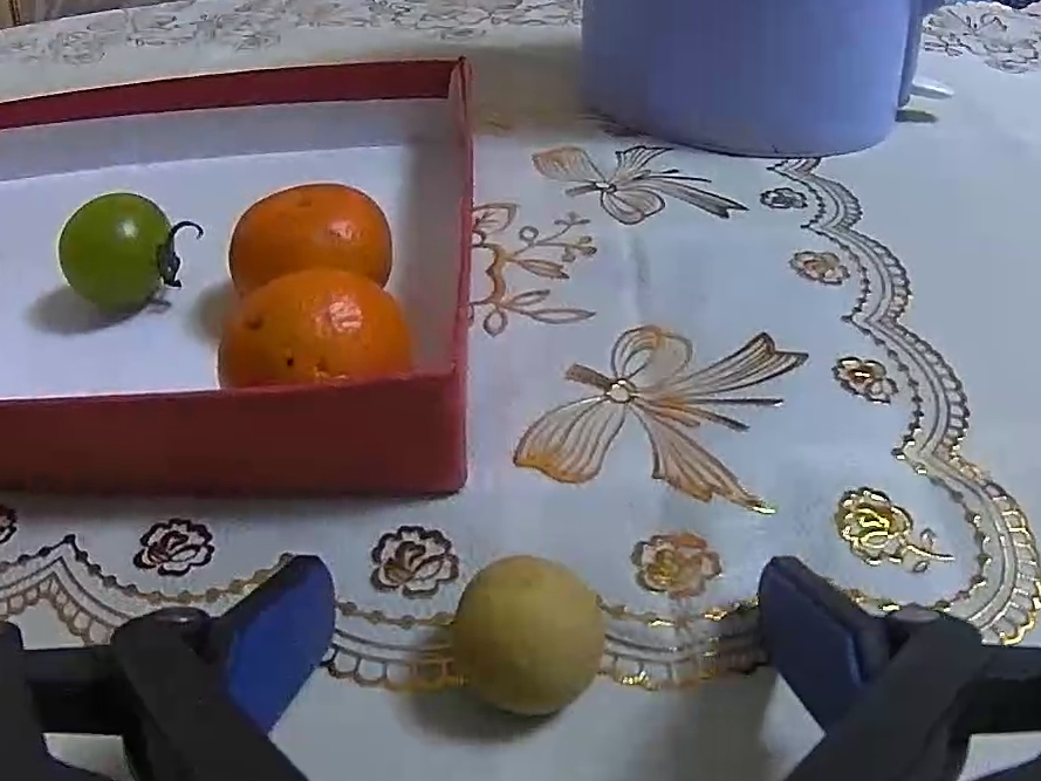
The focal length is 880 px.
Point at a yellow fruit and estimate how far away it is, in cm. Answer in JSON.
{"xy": [529, 634], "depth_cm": 13.9}
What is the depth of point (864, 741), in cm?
6.7
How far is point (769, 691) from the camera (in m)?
0.148
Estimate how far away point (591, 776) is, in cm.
13.6
